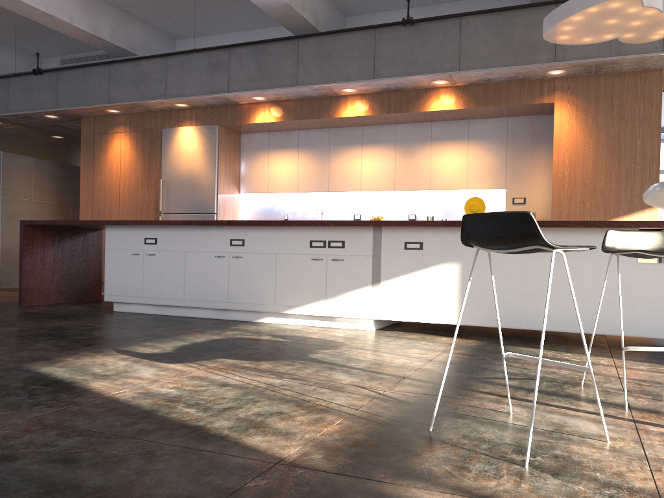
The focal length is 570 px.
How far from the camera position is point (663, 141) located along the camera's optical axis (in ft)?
46.9

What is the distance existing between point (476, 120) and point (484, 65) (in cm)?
112

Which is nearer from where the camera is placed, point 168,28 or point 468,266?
point 468,266

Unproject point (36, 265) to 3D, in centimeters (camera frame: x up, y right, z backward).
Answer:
(-5, -365, -655)

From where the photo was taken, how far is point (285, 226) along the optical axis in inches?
209

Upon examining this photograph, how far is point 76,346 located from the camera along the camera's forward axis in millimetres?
3872

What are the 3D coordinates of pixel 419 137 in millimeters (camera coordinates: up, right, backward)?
(1645, 828, -7592)

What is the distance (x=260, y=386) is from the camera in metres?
2.85

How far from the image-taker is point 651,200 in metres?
2.26

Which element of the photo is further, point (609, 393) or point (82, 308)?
point (82, 308)

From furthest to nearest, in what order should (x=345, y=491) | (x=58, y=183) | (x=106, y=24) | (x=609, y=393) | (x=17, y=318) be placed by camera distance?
(x=58, y=183) → (x=106, y=24) → (x=17, y=318) → (x=609, y=393) → (x=345, y=491)

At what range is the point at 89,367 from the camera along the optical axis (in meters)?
3.21

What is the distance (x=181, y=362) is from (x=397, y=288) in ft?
6.86

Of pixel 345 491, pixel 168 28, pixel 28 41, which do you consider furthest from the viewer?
pixel 28 41

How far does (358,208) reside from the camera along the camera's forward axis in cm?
816

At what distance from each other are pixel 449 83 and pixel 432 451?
5.62 metres

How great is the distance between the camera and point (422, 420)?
7.63 ft

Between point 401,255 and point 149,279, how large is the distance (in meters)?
2.70

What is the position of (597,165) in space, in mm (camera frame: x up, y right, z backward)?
(1058, 2641, -6293)

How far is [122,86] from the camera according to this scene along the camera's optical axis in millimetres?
8082

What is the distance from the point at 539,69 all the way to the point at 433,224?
2667 millimetres

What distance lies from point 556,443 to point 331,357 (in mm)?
1846
